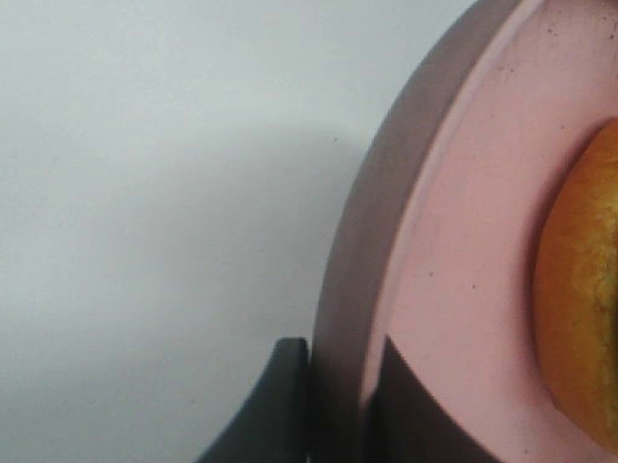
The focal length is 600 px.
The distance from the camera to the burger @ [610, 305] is 14.5cm.
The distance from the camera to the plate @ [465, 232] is 14.4cm.
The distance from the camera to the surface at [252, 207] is 27.6cm.
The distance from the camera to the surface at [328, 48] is 29.5cm.
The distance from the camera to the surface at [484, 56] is 9.3cm.
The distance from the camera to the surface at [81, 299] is 23.1cm.
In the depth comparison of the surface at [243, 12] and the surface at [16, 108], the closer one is the surface at [16, 108].
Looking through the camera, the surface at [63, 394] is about 23.1cm away.
